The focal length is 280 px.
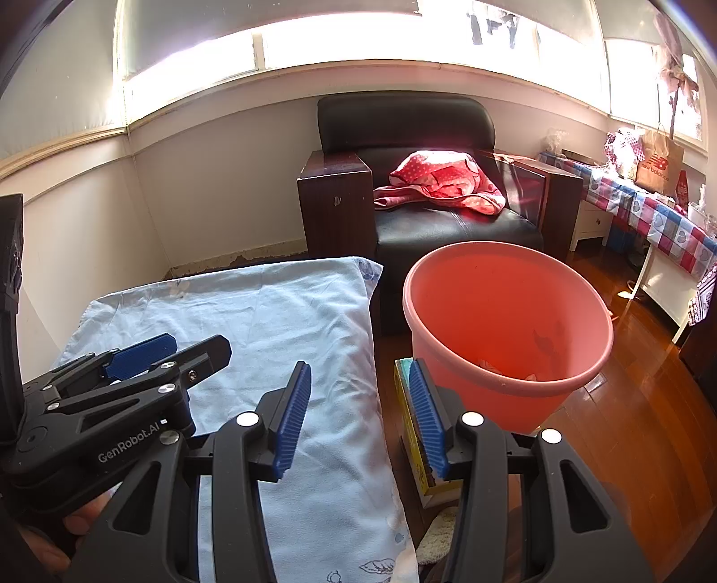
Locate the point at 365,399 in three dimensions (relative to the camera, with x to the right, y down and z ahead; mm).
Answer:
(5, 83, 210)

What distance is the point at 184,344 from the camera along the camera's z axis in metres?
0.281

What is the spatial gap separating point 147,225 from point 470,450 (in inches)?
65.77

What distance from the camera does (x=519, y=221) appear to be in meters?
0.785

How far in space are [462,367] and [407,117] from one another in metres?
1.154

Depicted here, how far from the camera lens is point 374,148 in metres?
1.028

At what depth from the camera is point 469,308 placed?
35.3cm

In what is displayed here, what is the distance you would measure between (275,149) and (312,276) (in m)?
1.081

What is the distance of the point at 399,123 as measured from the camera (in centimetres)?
99.6

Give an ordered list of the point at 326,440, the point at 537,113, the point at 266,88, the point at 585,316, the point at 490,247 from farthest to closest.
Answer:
the point at 537,113 > the point at 266,88 > the point at 490,247 > the point at 585,316 > the point at 326,440

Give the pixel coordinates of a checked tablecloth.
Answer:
(649, 210)

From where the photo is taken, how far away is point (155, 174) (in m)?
1.043

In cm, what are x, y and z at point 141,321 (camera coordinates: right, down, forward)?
(-33.3, 3.9, 32.2)

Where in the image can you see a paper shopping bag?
[659,163]

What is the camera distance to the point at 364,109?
96.5cm

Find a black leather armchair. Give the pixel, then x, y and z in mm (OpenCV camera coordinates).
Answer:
(448, 179), at (317, -419, 892)

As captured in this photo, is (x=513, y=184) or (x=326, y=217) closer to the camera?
(x=326, y=217)

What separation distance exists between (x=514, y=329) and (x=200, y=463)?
39.6cm

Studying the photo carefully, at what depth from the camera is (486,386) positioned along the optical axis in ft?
0.542

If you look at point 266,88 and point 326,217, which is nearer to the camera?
point 326,217
